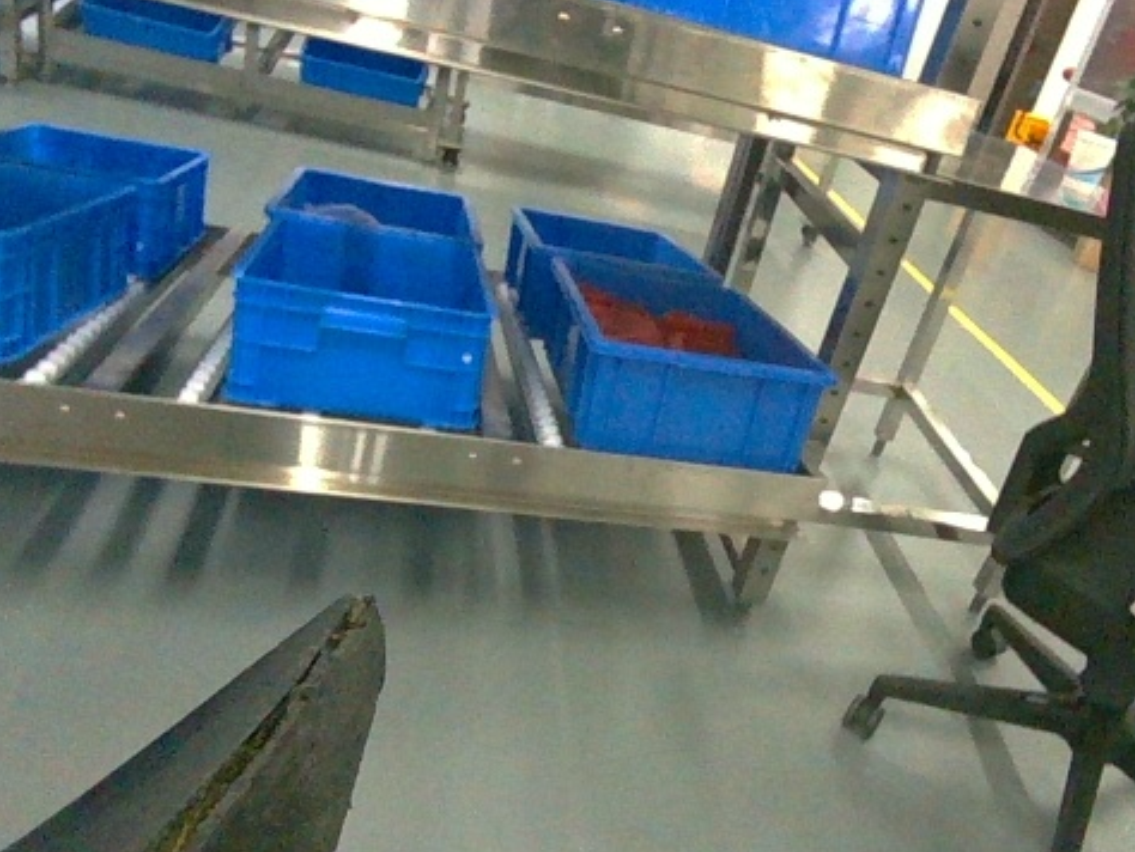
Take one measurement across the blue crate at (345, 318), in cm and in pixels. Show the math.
Real span ≈ 31.4 cm
Opposite edges: (235, 305), (489, 336)
Span in the image = √((489 - 235)² + (336 - 305)²) = 256 px
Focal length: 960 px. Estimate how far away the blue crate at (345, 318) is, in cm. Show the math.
Depth = focal length · real span / span in the image = 960 · 31.4 / 256 = 117.8 cm
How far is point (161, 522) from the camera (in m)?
1.508
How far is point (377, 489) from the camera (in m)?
1.259
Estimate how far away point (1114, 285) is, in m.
1.095
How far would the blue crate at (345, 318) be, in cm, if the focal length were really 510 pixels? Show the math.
Depth = focal length · real span / span in the image = 510 · 31.4 / 256 = 62.6 cm
